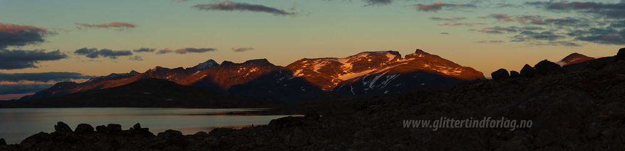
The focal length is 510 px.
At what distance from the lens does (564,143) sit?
64.8ft

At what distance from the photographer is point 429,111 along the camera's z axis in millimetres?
34000

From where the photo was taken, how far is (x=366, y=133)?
3041 centimetres

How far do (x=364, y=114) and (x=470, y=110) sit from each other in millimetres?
10982

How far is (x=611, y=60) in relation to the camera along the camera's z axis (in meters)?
38.1

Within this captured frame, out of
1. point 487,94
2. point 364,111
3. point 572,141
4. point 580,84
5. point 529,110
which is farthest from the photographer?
point 364,111

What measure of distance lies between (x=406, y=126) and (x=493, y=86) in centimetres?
1002

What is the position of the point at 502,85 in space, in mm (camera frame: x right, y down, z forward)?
(13954, 736, 37406)

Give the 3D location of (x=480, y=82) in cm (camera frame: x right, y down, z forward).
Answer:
(1377, 56, 4172)

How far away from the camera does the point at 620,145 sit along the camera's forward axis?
17.4 meters

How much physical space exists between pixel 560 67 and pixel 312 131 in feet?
68.4

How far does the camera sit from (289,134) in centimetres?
3328

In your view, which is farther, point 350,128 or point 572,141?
point 350,128

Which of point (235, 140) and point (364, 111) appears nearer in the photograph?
point (235, 140)

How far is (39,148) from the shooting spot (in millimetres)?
43156

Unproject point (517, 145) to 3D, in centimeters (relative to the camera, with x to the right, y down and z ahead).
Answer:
(806, 272, 1995)

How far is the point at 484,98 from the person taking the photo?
1366 inches

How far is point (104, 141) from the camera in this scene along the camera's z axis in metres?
45.2

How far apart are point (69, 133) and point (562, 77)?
4353 cm

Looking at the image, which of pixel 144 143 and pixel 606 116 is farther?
pixel 144 143

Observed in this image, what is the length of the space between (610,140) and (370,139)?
13.7 meters

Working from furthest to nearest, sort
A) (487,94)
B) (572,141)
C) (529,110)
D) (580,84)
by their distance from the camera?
(487,94) > (580,84) > (529,110) > (572,141)

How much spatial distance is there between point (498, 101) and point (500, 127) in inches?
401
